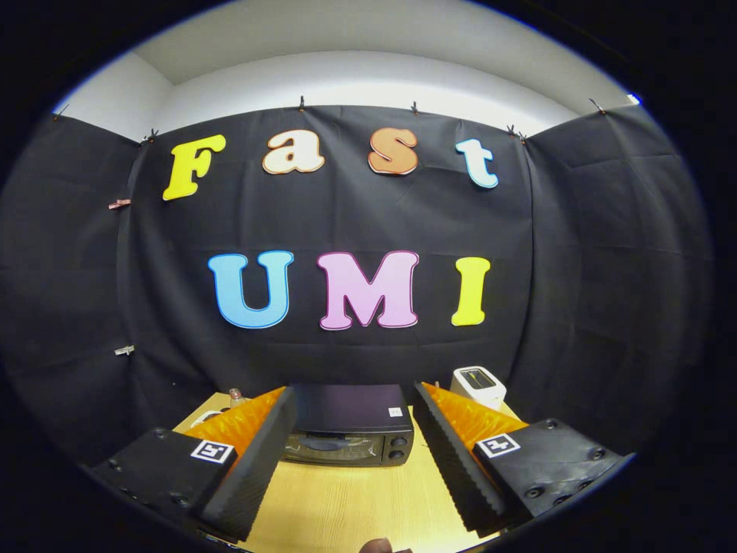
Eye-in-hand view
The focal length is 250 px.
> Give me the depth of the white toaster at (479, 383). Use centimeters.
about 69.7 centimeters
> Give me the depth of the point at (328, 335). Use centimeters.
about 89.0 centimeters
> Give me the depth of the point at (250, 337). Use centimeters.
about 86.6 centimeters
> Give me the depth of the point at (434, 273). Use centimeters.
about 91.0 centimeters
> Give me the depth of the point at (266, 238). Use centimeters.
about 84.8 centimeters
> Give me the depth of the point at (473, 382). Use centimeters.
about 71.1 centimeters
